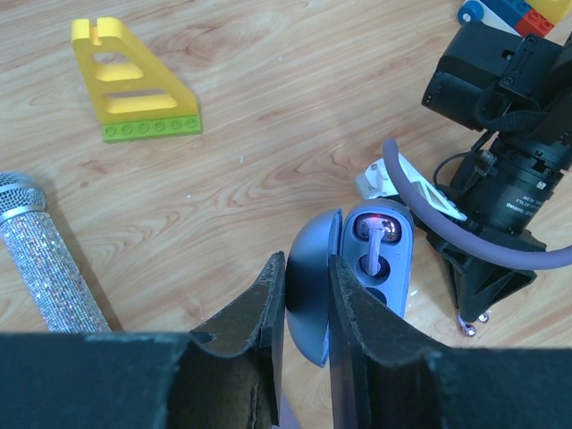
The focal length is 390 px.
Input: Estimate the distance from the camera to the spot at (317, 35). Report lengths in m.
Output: 0.439m.
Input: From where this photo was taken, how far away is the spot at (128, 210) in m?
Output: 0.389m.
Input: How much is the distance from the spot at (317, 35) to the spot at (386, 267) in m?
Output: 0.370m.
